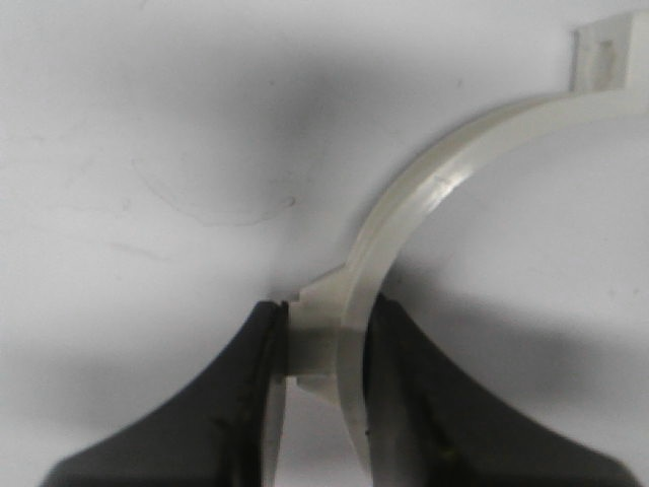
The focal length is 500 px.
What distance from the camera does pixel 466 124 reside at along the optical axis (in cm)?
12.4

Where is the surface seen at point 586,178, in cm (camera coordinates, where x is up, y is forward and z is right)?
(1.1, 12.9, 6.7)

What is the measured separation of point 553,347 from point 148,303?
0.108m

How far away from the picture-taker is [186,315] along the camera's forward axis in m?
0.129

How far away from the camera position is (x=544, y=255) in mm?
132

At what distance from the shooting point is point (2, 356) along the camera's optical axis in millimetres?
129

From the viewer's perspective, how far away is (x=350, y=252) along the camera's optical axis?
128 millimetres

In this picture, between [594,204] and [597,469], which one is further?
[594,204]

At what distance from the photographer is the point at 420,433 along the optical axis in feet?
0.239

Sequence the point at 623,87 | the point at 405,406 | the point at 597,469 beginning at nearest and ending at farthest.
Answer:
the point at 597,469
the point at 405,406
the point at 623,87

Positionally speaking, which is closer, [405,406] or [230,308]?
[405,406]

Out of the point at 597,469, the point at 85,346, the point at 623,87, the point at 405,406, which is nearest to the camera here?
the point at 597,469

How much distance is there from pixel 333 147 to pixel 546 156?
0.178ft

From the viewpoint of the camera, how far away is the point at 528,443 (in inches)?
2.59

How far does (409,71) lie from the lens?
12.2 cm

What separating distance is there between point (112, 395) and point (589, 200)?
0.135 metres

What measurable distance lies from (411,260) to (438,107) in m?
0.039

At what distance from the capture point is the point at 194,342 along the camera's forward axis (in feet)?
0.429

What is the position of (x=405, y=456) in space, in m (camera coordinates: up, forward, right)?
(-0.038, 0.081, 0.013)

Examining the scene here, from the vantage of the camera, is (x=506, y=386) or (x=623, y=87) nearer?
(x=623, y=87)

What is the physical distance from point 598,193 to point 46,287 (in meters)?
0.143

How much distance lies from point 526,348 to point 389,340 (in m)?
0.057

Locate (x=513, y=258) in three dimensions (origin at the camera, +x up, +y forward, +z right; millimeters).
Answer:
(-10, 131, 50)
